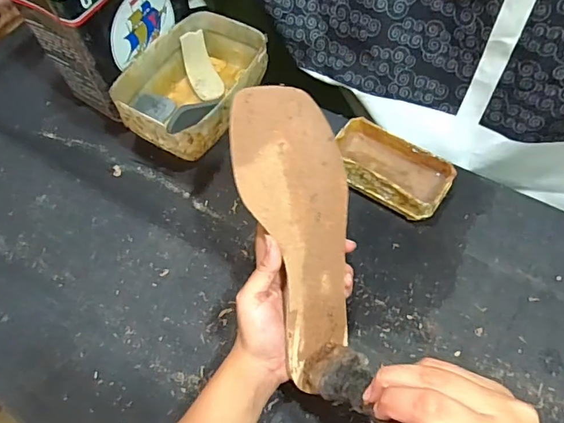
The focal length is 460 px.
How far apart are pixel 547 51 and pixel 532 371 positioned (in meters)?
0.330

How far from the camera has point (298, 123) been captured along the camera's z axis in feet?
1.192

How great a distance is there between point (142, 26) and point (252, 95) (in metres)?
0.235

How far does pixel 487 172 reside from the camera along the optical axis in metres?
0.644

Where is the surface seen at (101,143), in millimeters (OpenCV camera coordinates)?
(-246, -92, 613)

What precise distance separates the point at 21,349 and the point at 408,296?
387 mm

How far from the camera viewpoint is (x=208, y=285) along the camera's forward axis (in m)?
0.462

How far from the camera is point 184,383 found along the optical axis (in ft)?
1.367

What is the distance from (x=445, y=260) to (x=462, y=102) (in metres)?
0.239

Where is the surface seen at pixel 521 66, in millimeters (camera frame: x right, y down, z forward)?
(269, -163, 528)

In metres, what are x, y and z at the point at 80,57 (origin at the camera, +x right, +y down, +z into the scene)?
(-0.221, -0.169, 0.492)

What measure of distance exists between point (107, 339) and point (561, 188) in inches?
24.52

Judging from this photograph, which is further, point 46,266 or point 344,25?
point 344,25

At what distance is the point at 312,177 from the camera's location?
361 millimetres

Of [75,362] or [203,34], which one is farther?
[203,34]

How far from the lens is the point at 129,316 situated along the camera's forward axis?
44.9 centimetres

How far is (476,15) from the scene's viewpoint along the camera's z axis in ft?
1.719

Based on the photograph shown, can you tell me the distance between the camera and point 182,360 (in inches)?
16.89

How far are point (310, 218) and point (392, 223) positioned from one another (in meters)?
0.169

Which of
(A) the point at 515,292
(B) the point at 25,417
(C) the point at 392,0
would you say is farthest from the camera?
(C) the point at 392,0

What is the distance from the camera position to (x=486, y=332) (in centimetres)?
45.6

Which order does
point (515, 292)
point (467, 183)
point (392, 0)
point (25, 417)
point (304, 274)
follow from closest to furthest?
point (304, 274) < point (25, 417) < point (515, 292) < point (467, 183) < point (392, 0)

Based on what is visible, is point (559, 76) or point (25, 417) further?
point (559, 76)
